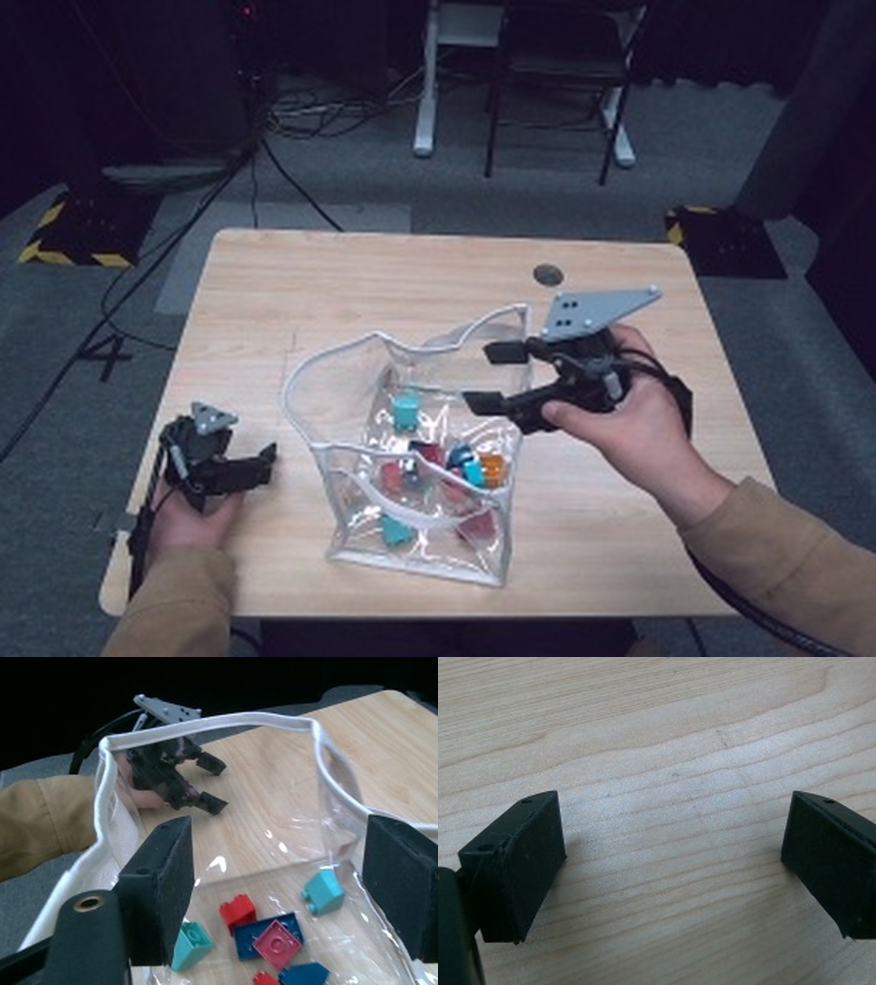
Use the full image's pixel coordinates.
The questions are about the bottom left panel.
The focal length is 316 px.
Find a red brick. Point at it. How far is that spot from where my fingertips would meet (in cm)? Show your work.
Where the fingertips would meet: at (277, 833), depth ≈ 11.2 cm
Red brick: at (237, 912), depth ≈ 30.1 cm
Ahead = object depth - fingertip depth = 30.1 - 11.2 = 18.9 cm
Right of the fingertips ≈ -2.3 cm
Down from the fingertips ≈ 8.6 cm
Total distance = sqrt(ahead^2 + right^2 + down^2) = sqrt(18.9^2 + (-2.3)^2 + 8.6^2) = 20.9 cm
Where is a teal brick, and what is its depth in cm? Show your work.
Location: (323, 892)
Edge pixels: (314, 875), (331, 911)
Size in pixels = sqrt((331 - 314)^2 + (911 - 875)^2) = 40 px
Physical size ≈ 3.9 cm
Depth = focal length * physical size / size in pixels = 316 * 3.9 / 40 = 30.8 cm
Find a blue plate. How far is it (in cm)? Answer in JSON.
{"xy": [244, 939], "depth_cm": 30.1}
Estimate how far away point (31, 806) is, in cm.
35.6
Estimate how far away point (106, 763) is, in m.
0.192
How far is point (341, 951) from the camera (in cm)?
30.0
